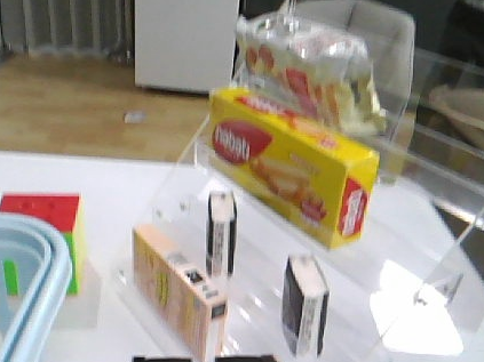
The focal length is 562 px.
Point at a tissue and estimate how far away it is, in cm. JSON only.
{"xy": [302, 307], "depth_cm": 44.8}
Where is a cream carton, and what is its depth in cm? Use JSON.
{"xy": [177, 288], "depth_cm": 56.6}
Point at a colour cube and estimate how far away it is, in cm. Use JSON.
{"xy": [46, 207], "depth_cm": 64.2}
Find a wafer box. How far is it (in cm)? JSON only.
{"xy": [294, 162], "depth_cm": 49.7}
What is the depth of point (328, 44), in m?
0.482
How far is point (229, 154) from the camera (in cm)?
58.2
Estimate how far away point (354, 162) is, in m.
0.448
